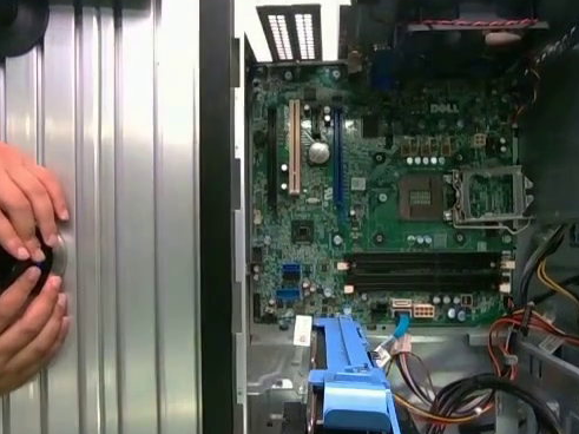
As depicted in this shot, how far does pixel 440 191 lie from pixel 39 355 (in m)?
0.406

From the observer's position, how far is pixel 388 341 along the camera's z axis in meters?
0.410

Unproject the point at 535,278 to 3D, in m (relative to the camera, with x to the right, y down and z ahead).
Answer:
(0.233, 0.058, 0.422)

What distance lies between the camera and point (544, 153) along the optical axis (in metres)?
0.377

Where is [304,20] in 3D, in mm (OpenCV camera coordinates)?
(12, -148, 361)

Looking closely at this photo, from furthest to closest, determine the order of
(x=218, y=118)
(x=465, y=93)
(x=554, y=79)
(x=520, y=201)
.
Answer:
(x=465, y=93) → (x=520, y=201) → (x=554, y=79) → (x=218, y=118)

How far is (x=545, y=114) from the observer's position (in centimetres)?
37.6

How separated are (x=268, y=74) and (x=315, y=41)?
0.222ft

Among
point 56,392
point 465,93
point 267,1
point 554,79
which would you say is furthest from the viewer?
point 56,392

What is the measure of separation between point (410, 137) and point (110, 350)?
1.180 feet

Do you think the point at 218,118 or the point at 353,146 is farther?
the point at 353,146

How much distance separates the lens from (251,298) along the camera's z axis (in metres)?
0.438

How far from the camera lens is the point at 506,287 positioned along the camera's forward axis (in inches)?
15.67

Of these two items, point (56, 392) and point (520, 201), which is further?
point (56, 392)

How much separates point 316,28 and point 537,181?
0.224 meters

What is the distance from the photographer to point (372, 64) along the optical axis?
0.419 meters

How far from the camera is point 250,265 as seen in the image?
1.424ft

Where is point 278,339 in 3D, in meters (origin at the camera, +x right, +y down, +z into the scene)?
(-0.010, 0.116, 0.439)

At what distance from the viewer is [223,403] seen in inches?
11.03

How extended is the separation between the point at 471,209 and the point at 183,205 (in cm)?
27.6

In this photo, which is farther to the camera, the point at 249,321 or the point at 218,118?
the point at 249,321

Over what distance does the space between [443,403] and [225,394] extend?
0.205m

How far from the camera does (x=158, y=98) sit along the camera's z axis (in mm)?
475
